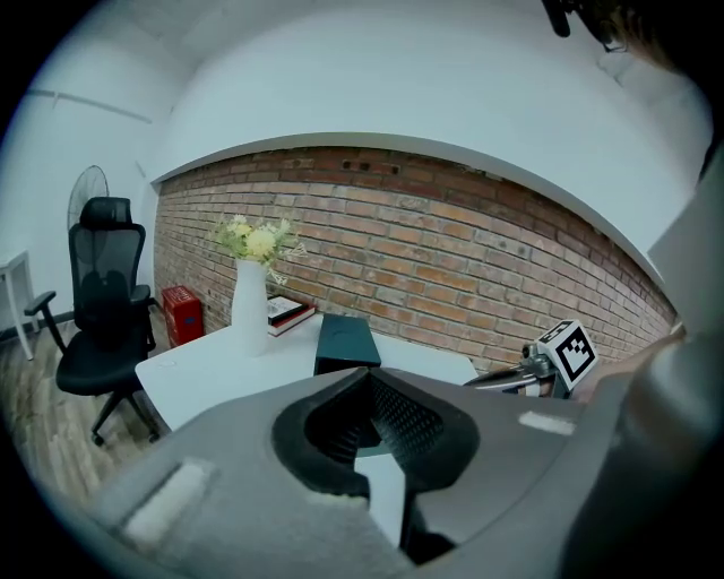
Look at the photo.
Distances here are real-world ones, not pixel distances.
- the spot at pixel (488, 311) / the spot at pixel (316, 165) distance: 91.2 centimetres
- which farther the spot at pixel (488, 311) or the spot at pixel (270, 363): The spot at pixel (488, 311)
- range to the spot at pixel (355, 309): 67.7 centimetres
- the spot at pixel (416, 241) z-depth: 58.8 centimetres
- the spot at pixel (355, 309) distance from the spot at pixel (416, 241): 34.9 centimetres
- 3D distance between the spot at pixel (362, 265) and the spot at pixel (337, 214): 22.6 centimetres
- the spot at pixel (316, 165) distance from viewpoint: 62.2 centimetres
